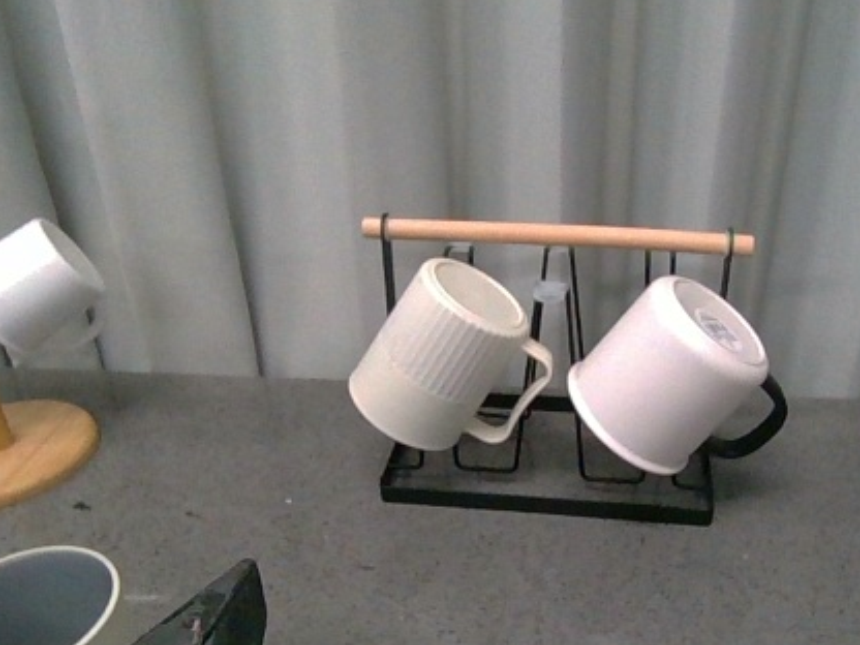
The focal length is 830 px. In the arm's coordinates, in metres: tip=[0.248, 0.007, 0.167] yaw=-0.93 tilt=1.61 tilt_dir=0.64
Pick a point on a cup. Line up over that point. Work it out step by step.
Cup: pixel (13, 625)
Going straight down, the gripper lands: below the picture
Gap right in the picture ≈ -0.241 m
Gap up in the picture ≈ 0.199 m
Picture right, in the arm's axes = (cos(yaw), sin(yaw)) = (cos(-0.93), sin(-0.93)) = (0.598, -0.802)
Picture up, in the arm's axes = (-sin(yaw), cos(yaw)) = (0.802, 0.598)
Move = gap right * picture right + gap up * picture up = -0.241 * (0.598, -0.802) + 0.199 * (0.802, 0.598) = (0.015, 0.312) m
Goal = tip + move = (0.248, 0.007) + (0.015, 0.312) = (0.263, 0.319) m
Length of the move = sqrt(0.015^2 + 0.312^2) = 0.312 m
Lined up to begin with (within 0.02 m)? 0.312 >= 0.02, so no
